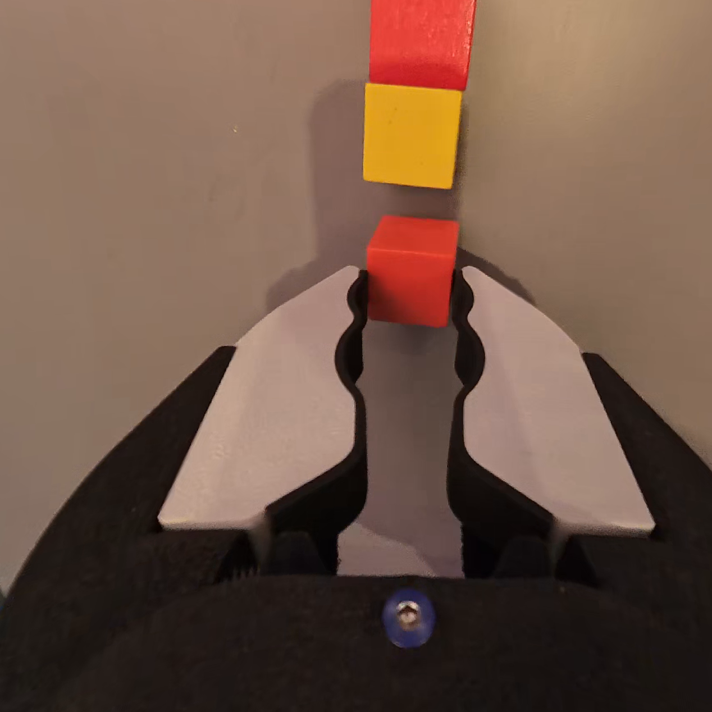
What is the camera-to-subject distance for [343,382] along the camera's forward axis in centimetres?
8.8

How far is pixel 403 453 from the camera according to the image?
209mm

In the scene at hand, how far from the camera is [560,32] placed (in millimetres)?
111

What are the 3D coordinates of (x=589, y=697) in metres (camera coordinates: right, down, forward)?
(0.023, 0.033, 0.046)

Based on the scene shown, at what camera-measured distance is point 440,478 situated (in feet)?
0.69

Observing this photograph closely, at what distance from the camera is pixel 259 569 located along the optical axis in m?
0.07

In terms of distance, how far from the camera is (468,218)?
0.476ft

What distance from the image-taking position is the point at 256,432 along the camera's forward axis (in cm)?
8.0

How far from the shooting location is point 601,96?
0.12m

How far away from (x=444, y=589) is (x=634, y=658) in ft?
0.07

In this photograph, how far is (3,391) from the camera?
242 millimetres

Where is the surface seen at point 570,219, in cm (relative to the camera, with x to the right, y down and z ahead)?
(7.1, -4.5, 13.7)

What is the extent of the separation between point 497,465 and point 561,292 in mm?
103

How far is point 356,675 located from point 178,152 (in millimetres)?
160

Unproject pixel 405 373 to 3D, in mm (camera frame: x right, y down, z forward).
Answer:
(22, 6, 185)
